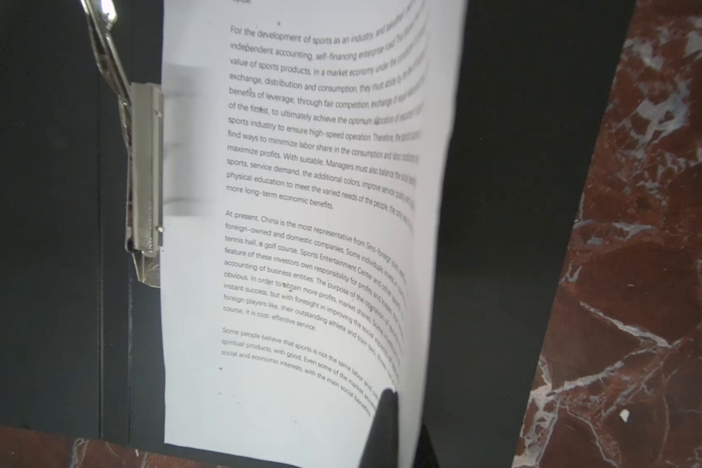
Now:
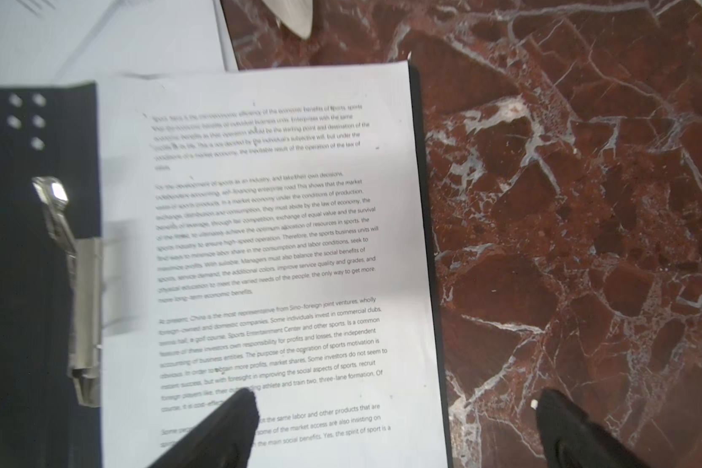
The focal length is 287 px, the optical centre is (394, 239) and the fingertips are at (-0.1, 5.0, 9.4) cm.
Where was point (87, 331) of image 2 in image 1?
[146, 205]
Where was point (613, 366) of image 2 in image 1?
out of view
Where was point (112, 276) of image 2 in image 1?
[173, 142]
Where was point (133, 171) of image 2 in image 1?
out of view
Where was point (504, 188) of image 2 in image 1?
out of view
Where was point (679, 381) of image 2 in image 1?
out of view
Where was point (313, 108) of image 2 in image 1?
out of view
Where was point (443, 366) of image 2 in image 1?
[539, 349]
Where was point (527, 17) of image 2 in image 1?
out of view
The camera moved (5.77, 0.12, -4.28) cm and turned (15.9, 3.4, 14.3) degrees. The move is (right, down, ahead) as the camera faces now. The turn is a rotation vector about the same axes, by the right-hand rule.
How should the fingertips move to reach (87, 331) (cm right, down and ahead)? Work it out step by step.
Same point in image 1: (146, 205)
Lens distortion: small
With the camera's turn undone = (146, 205) rotated by (-15.9, -3.4, -14.3) degrees = (114, 356)
Disparity in x = 114 − 87 = 27 px
Pixels from centre = 114 − 394 = -280 px
Depth = (focal length × move right − pixels from centre × move ahead) / disparity = (287 × 5.77 − (-280) × (-4.28)) / 27 = (1655.99 − 1198.4) / 27 = 457.59 / 27 = 16.9 cm
Right of the camera ≈ -18.2 cm
Down from the camera ≈ 5.1 cm
From the fingertips = (right, down, depth) − fingertips = (-18.2, 5.1, 16.9) − (-0.1, 5.0, 9.4) = (-18.1, 0.1, 7.5) cm
Between the fingers? no
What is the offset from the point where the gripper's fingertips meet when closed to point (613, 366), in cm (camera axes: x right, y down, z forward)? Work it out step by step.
Same point in image 1: out of view, so can't triangulate
Estimated depth ≈ 19.7 cm
Right of the camera ≈ 15.2 cm
Down from the camera ≈ 8.2 cm
From the fingertips = (right, down, depth) − fingertips = (15.2, 8.2, 19.7) − (-0.1, 5.0, 9.4) = (15.3, 3.2, 10.3) cm
Between the fingers? no
